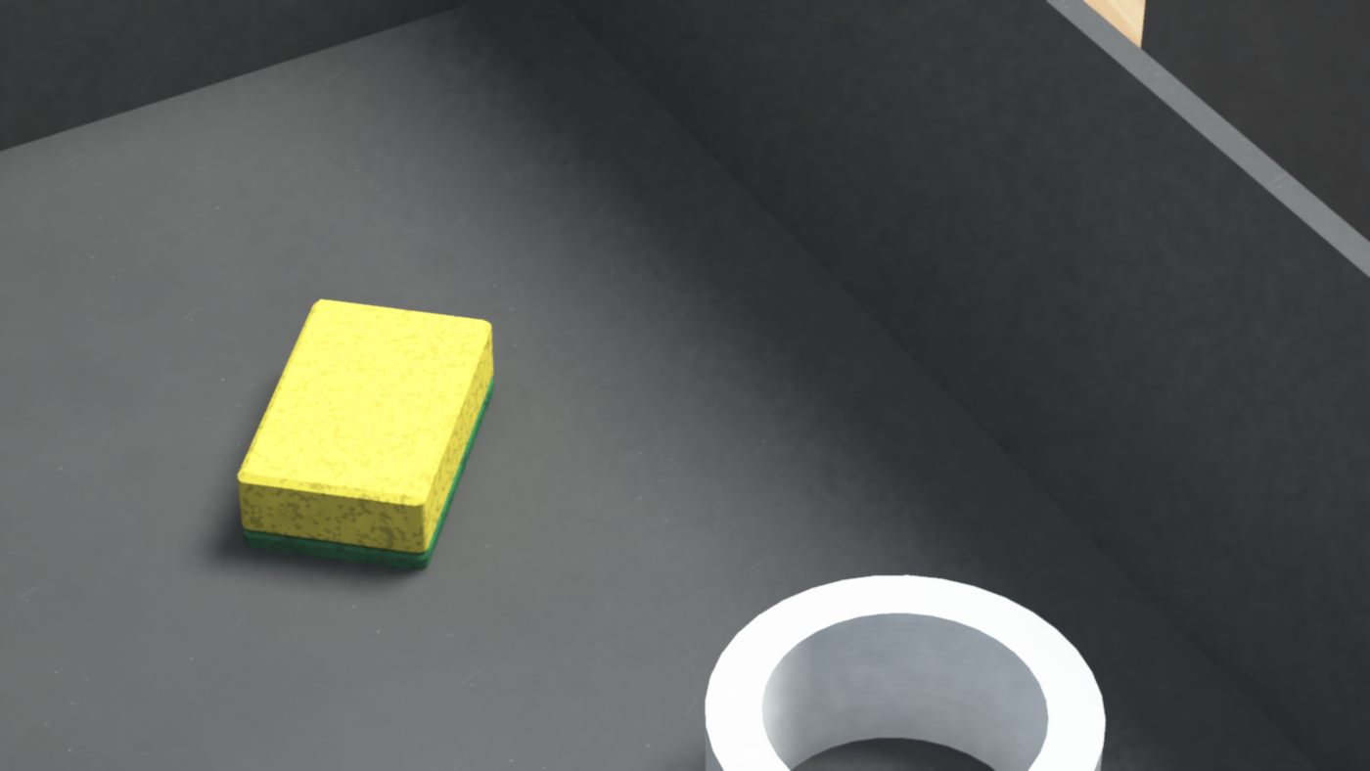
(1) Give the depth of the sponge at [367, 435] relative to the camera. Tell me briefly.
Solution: 1095 millimeters from the camera.
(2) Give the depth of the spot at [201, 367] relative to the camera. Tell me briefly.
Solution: 1164 millimeters from the camera.
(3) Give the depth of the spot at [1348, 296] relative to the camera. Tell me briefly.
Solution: 941 millimeters from the camera.
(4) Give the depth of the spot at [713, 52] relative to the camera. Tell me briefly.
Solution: 1223 millimeters from the camera.
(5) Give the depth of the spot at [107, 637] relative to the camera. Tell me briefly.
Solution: 1069 millimeters from the camera.
